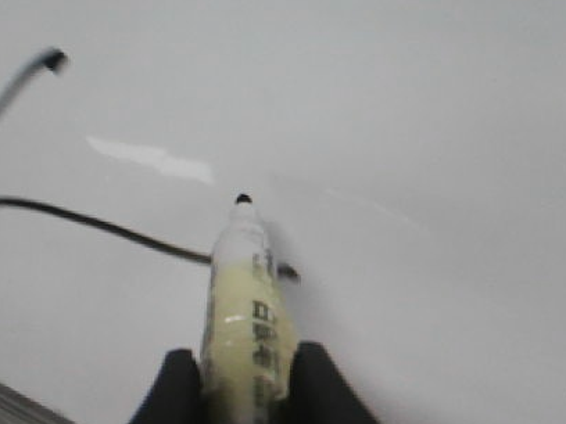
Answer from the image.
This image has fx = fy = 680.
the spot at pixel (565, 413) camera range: 18 centimeters
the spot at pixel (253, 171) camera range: 21 centimeters
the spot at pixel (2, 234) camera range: 26 centimeters
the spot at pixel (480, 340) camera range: 19 centimeters
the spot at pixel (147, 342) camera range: 24 centimeters
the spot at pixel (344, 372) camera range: 21 centimeters
